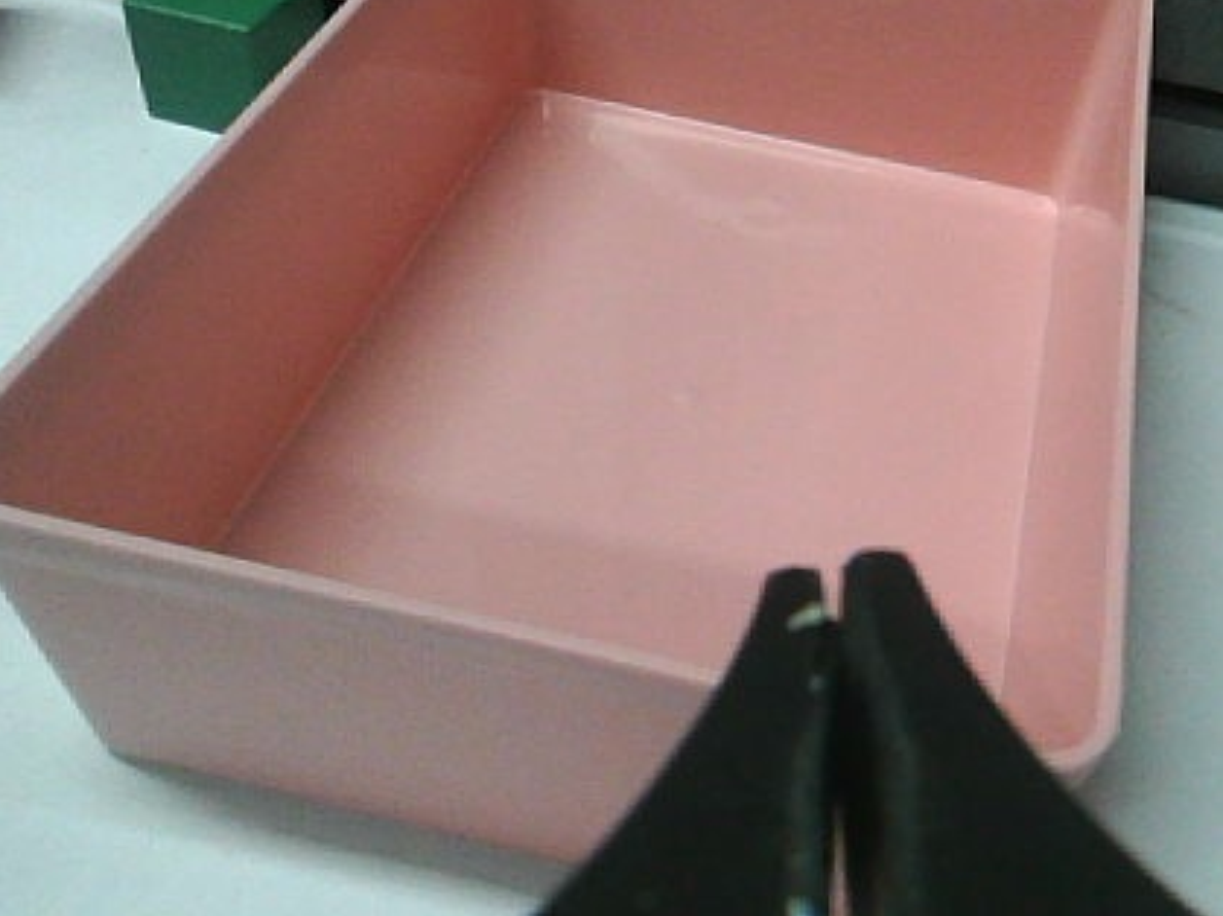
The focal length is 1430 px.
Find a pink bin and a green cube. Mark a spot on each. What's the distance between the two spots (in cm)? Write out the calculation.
Pink bin: at (672, 252), depth ≈ 50.9 cm
Green cube: at (226, 13), depth ≈ 50.9 cm
Difference in the image plane ≈ 17.8 cm
Depth difference = 50.9 - 50.9 = 0.0 cm
Straight-line distance = sqrt(difference in the image plane^2 + depth difference^2) = sqrt(17.8^2 + 0.0^2) = 17.8 cm
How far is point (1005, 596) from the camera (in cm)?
41.4
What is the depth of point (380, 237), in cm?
46.4
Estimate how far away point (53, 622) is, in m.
0.307
